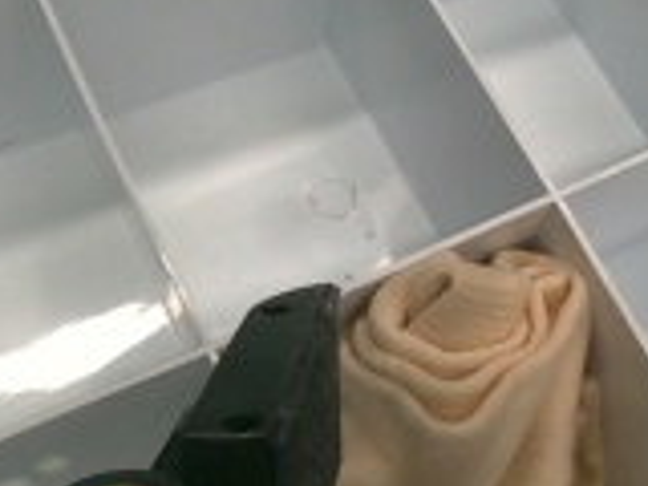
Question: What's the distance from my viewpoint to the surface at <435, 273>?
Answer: Approx. 5.1 inches

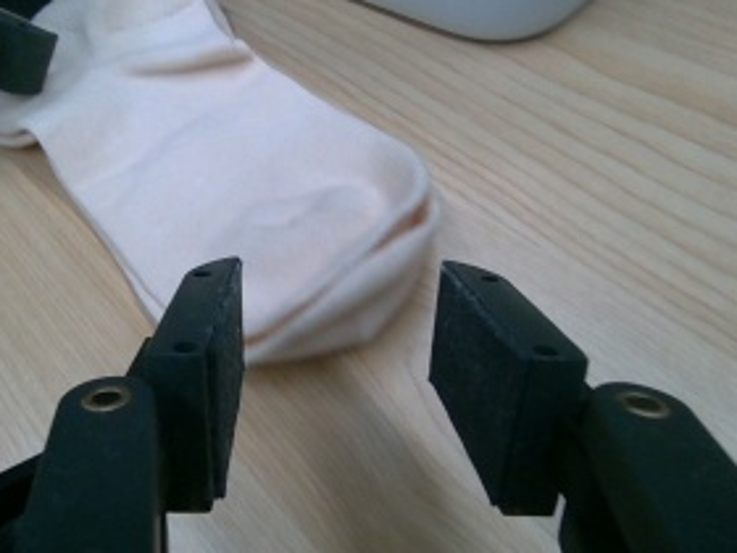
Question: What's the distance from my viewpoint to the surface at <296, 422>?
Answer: Approx. 5.1 inches

